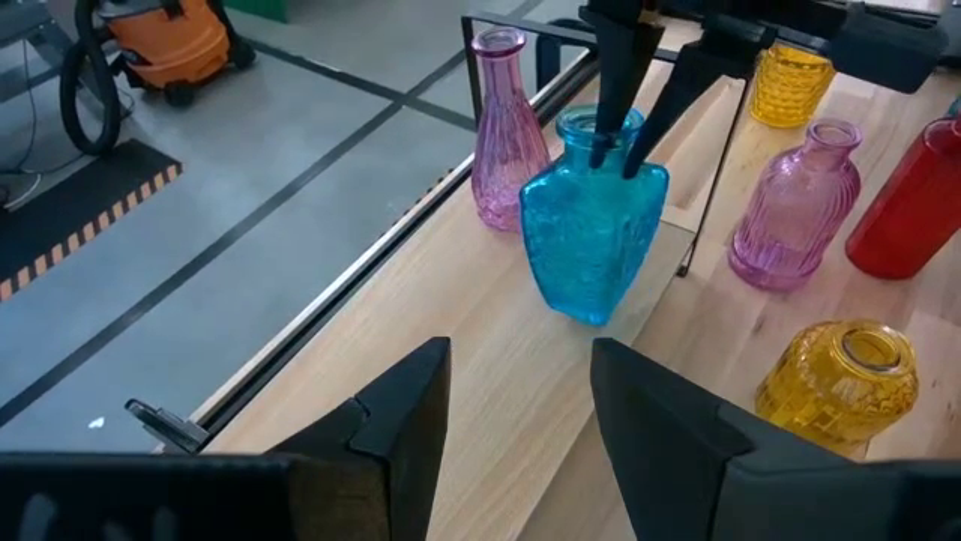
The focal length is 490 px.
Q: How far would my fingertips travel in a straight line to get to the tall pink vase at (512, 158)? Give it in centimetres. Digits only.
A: 26.5
